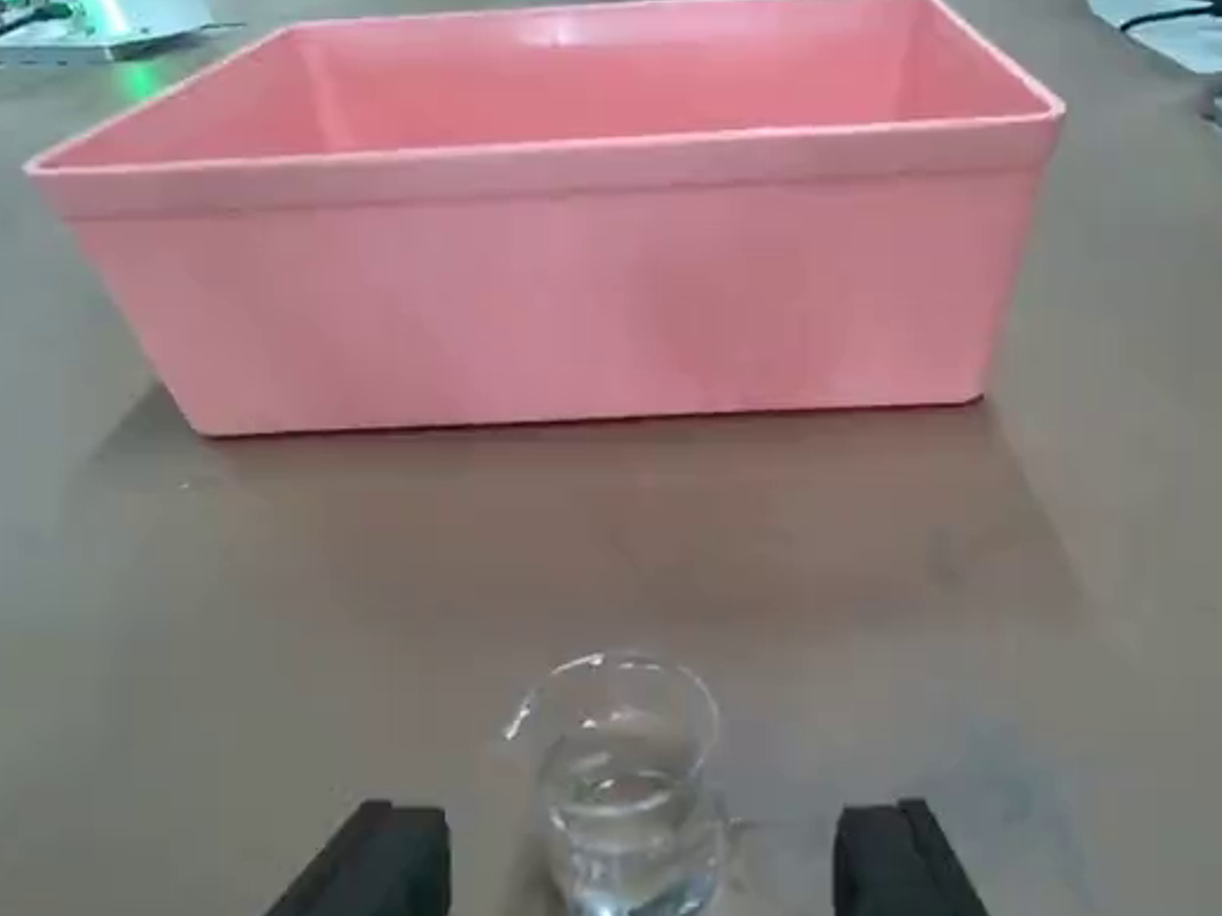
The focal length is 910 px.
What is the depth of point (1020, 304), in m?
0.400
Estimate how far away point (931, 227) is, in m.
0.285
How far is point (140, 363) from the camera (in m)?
0.396
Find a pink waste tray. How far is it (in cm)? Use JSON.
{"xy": [733, 201], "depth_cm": 27.9}
